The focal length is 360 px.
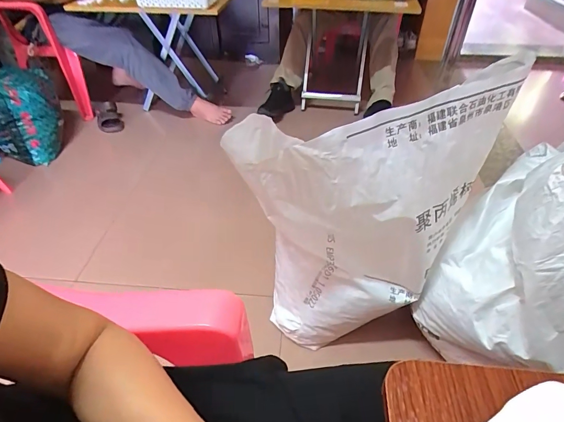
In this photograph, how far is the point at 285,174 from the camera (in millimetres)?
518

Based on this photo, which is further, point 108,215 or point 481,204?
point 108,215

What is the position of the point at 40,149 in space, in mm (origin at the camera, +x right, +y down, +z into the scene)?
(-923, -235, 1359)

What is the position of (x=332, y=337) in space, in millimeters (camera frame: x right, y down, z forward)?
(117, 292, 820)

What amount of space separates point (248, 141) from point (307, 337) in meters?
0.488

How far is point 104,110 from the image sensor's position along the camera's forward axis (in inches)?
63.00

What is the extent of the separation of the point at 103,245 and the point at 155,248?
0.877 feet

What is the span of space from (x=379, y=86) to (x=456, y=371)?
161.5cm

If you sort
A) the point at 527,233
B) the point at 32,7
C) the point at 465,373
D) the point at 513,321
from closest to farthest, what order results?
the point at 465,373, the point at 527,233, the point at 513,321, the point at 32,7

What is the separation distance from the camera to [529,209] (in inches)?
21.49

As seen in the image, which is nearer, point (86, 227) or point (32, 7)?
point (32, 7)

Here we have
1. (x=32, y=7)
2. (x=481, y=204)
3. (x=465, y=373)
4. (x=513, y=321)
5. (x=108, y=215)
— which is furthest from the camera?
(x=108, y=215)

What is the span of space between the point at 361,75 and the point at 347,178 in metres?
1.323

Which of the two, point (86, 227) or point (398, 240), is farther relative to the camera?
point (86, 227)

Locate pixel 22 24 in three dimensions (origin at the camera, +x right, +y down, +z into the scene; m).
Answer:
(-1.069, -0.768, 1.463)

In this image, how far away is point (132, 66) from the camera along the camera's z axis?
57.62 inches

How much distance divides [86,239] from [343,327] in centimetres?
158.0

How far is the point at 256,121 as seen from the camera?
0.546m

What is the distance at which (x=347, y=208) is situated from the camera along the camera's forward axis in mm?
569

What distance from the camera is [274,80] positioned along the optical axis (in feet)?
5.835

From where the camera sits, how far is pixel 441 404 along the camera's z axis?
283 millimetres

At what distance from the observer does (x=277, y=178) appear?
0.530 meters

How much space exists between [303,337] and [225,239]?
1087mm
